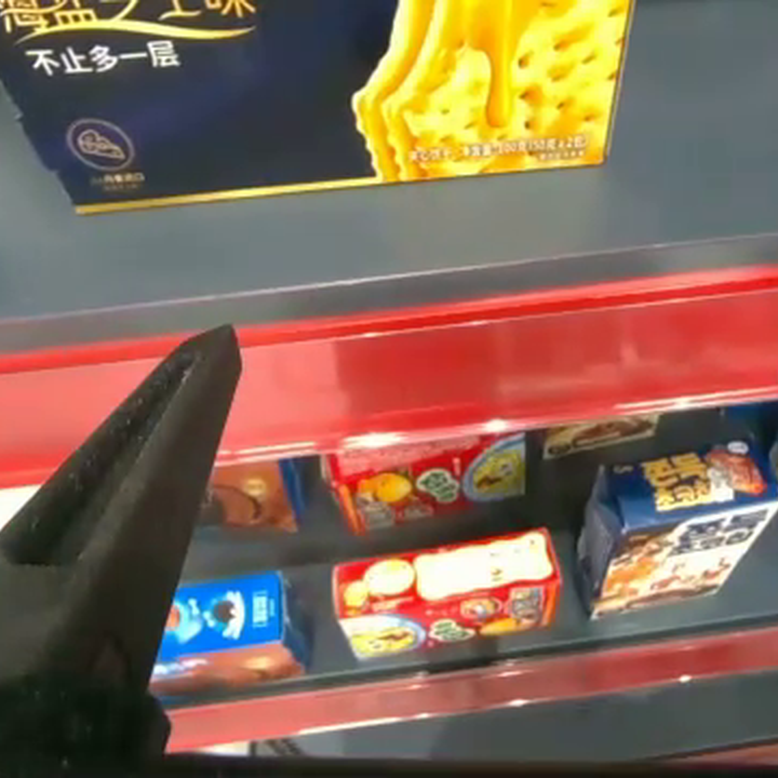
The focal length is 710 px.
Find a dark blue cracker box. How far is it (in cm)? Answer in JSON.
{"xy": [679, 508], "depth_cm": 42.4}
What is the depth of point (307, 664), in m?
0.491
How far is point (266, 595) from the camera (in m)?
0.451
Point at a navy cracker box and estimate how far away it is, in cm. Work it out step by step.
Pixel: (193, 100)
Endpoints: (18, 106), (612, 106)
Size in pixels = 612 - 18 = 594 px
Physical size ≈ 15.3 cm
Distance from the camera = focal length * physical size / size in pixels = 710 * 15.3 / 594 = 18.3 cm
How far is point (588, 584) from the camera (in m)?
0.508
